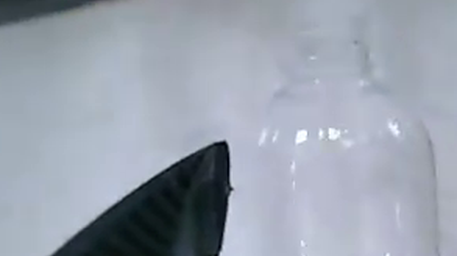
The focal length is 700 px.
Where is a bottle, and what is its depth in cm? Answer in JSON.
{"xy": [348, 253], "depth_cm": 18.3}
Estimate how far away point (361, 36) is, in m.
0.178
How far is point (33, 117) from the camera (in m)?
0.165
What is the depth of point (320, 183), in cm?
18.0
